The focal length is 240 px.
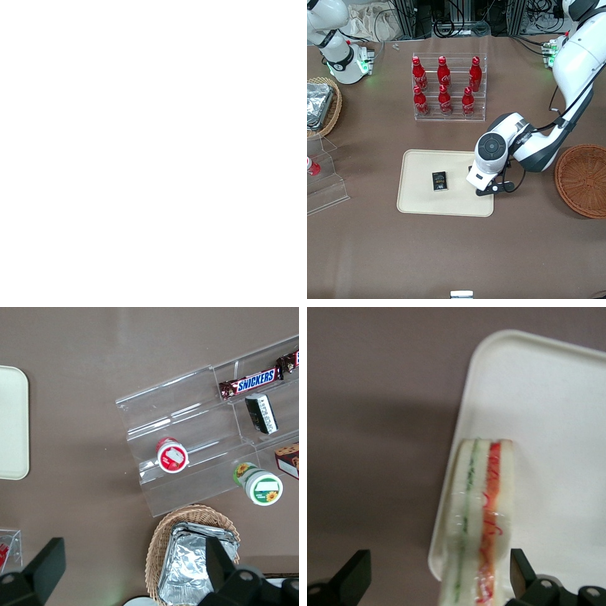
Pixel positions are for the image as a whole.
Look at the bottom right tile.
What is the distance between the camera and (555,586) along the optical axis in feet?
0.33

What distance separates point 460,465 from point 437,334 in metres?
0.12

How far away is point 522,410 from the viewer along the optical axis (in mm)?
223

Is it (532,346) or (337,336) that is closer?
(532,346)

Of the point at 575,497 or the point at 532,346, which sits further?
the point at 575,497

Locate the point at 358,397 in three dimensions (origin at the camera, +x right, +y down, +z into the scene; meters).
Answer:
(-0.095, -0.057, 0.242)

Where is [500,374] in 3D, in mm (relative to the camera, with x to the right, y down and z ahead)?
(40, -74, 218)

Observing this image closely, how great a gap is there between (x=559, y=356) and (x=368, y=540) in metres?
0.28

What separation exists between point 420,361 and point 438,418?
0.05 metres

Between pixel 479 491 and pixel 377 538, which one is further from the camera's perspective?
pixel 377 538

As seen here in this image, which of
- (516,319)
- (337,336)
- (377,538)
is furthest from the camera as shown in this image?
(377,538)

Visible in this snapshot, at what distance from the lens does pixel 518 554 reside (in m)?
0.14

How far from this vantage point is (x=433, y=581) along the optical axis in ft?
0.93

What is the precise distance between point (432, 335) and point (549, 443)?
0.15 metres

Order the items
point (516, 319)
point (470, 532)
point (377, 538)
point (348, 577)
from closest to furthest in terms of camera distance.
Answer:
point (348, 577)
point (470, 532)
point (516, 319)
point (377, 538)

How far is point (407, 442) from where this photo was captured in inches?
9.69

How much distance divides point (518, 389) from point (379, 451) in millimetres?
151

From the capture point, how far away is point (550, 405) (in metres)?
0.22

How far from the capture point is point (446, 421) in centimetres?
23.6

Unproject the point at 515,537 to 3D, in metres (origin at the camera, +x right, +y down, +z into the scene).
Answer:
(0.064, 0.088, 0.256)

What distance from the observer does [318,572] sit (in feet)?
0.99

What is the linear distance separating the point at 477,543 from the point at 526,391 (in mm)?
140

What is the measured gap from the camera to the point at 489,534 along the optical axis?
0.545ft
